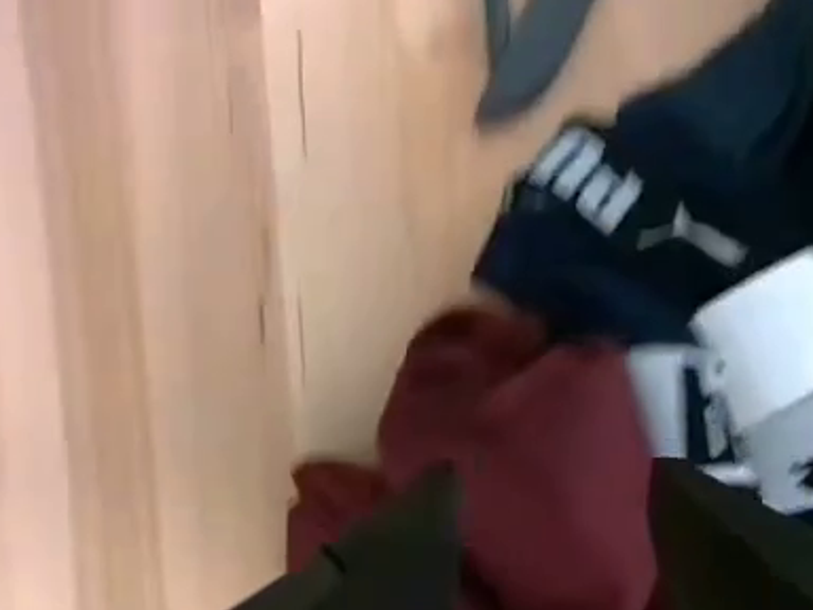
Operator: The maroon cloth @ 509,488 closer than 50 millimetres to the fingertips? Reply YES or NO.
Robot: YES.
